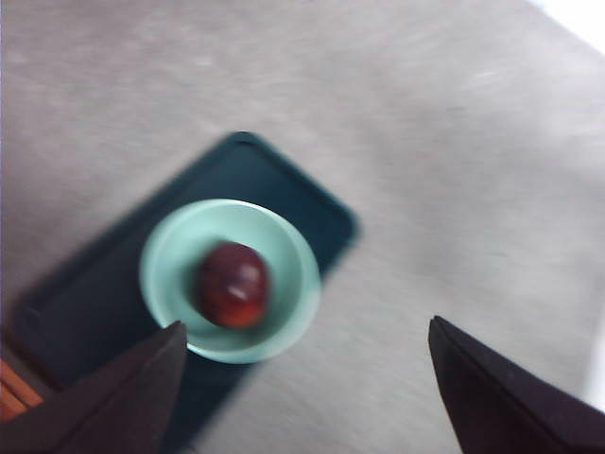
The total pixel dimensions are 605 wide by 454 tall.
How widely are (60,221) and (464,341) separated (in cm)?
35.2

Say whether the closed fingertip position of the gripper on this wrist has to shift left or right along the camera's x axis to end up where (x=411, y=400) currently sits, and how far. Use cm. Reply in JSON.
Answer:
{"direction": "right", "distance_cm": 8.6}

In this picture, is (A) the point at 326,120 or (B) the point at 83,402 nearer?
(B) the point at 83,402

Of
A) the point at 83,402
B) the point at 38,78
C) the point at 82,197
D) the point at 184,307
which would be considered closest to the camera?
the point at 83,402

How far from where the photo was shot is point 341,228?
0.420 m

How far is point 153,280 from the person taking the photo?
0.305 m

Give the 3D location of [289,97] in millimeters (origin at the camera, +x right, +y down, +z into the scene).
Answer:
(-22, -146, 484)

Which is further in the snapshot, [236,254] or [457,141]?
[457,141]

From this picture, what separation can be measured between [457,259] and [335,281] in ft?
0.452

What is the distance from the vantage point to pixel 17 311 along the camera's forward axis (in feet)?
1.034

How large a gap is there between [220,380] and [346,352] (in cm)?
10.8

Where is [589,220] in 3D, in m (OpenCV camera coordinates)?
(0.339, -0.008, 0.522)

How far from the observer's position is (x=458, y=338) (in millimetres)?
105

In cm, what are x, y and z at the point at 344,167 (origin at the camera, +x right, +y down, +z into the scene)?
(3.8, -6.4, 46.0)

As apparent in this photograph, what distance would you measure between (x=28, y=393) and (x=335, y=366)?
21.8cm

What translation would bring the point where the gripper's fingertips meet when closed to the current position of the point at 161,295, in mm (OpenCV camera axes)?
(-108, 20, 188)

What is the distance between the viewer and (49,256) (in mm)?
341

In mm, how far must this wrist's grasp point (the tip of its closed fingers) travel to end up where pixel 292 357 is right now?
248

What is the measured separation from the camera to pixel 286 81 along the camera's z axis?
0.495 meters

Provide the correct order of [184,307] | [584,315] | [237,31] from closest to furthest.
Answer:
[184,307]
[584,315]
[237,31]

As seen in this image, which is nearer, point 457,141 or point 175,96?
point 175,96

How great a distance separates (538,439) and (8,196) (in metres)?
0.407

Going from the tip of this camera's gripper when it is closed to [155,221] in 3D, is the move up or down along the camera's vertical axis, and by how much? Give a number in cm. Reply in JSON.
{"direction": "up", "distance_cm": 3.5}

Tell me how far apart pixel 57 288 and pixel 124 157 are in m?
0.132

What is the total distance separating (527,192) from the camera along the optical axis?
1.693 ft

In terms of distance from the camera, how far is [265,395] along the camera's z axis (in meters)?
0.339

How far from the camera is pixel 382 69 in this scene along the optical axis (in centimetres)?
54.7
